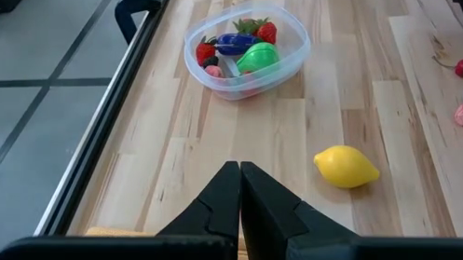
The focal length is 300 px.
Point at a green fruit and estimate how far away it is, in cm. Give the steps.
Pixel: (261, 56)
Opposite edges: (236, 65), (276, 49)
Span in pixels = √((276 − 236)² + (65 − 49)²) = 43 px
True span ≈ 6.2 cm
Distance from the camera = focal length × true span ÷ span in pixels = 300 × 6.2 ÷ 43 = 43.3 cm
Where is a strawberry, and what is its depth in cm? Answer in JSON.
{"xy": [205, 48], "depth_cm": 49.3}
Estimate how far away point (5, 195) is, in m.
1.635
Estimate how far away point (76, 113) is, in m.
1.949
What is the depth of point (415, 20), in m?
0.477
